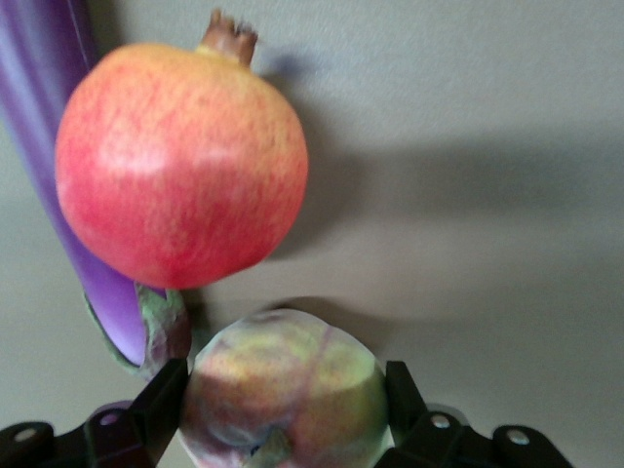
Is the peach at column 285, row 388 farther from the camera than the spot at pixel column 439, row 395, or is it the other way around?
Measured from the camera, the farther of the peach at column 285, row 388 and the spot at pixel column 439, row 395 is the spot at pixel column 439, row 395.

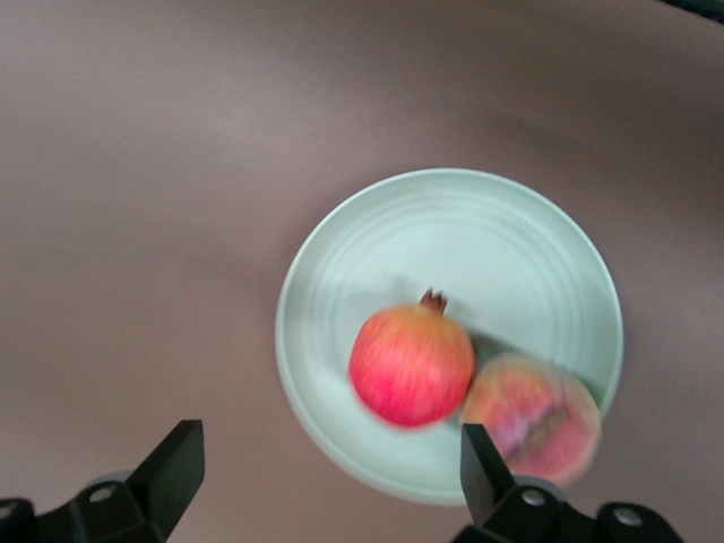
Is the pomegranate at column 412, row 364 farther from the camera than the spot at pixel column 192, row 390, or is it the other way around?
Measured from the camera, the farther of the pomegranate at column 412, row 364 and the spot at pixel column 192, row 390 is the spot at pixel column 192, row 390.

